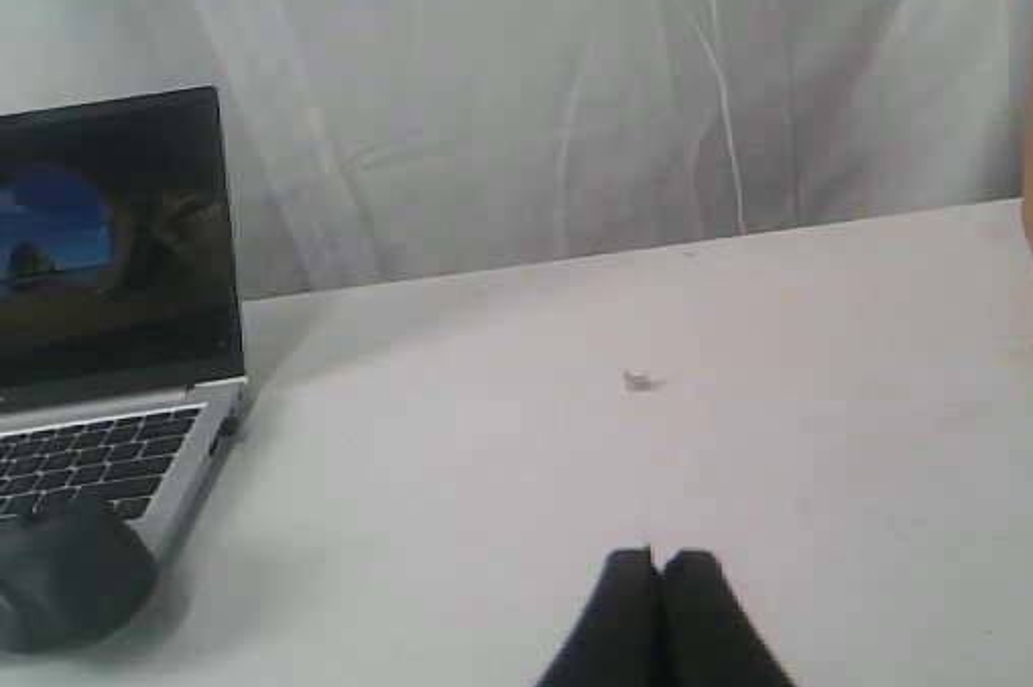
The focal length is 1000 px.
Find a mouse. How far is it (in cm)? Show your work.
Location: (62, 572)
Opposite edges: (79, 494), (79, 647)
Apparent size = 647 - 494 = 153 px
Actual size ≈ 7.3 cm
Depth = focal length * actual size / apparent size = 1000 * 7.3 / 153 = 47.7 cm
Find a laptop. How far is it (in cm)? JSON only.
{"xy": [112, 301], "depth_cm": 63.4}
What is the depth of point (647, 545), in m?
0.470
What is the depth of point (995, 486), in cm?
47.7
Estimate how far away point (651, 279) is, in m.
0.715
